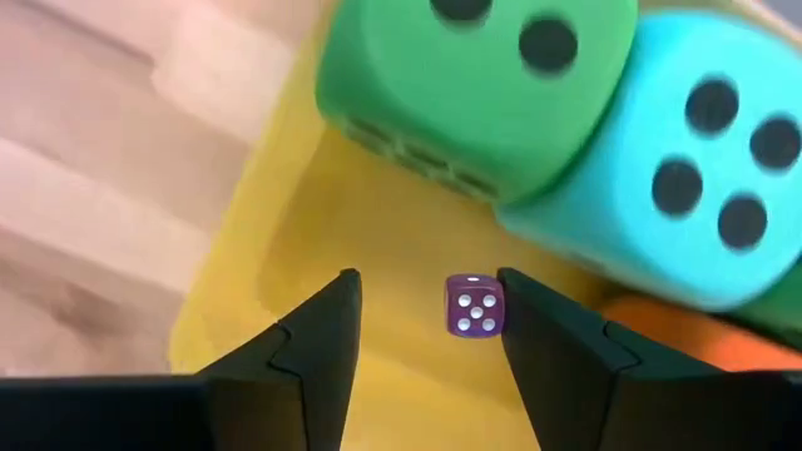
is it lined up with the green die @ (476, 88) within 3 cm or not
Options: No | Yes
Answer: No
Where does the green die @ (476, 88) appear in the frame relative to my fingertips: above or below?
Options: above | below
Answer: above
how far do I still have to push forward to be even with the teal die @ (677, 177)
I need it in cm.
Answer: 2.0 cm
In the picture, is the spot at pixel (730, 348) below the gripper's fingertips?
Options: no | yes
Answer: yes
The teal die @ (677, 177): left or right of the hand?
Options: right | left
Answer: right
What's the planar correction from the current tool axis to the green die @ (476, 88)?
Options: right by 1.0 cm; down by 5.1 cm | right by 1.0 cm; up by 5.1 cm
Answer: right by 1.0 cm; up by 5.1 cm
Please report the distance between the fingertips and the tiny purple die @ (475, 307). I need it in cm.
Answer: 1.4 cm
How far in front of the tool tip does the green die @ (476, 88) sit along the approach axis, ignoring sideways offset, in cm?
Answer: 1.9 cm
